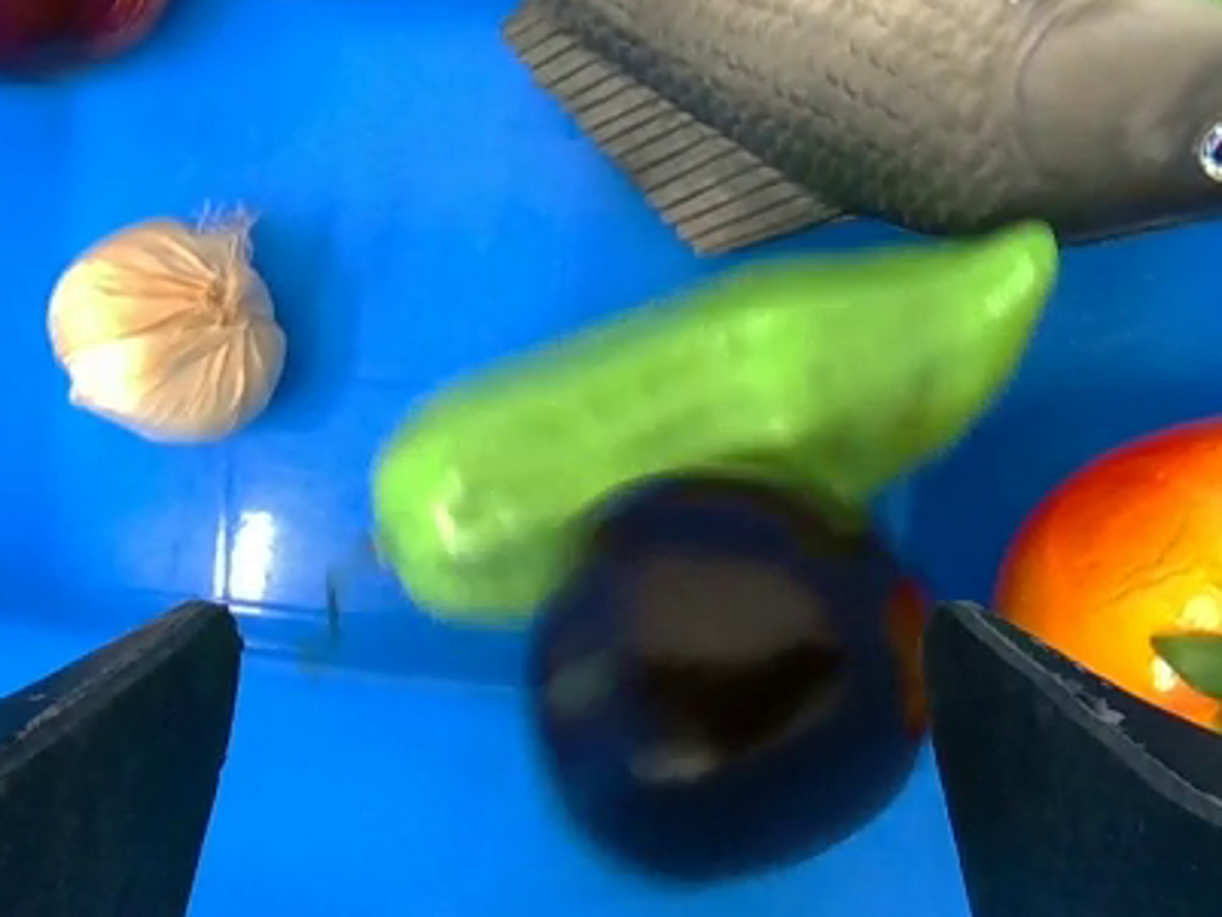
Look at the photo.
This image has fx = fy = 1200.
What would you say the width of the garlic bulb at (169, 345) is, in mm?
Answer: 41 mm.
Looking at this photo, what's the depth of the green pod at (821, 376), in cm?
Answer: 18.2 cm.
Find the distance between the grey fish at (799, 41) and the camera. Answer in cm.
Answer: 21.3 cm.
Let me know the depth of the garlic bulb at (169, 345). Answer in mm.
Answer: 233 mm.
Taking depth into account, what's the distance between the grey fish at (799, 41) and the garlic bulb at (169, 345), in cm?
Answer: 13.3 cm.
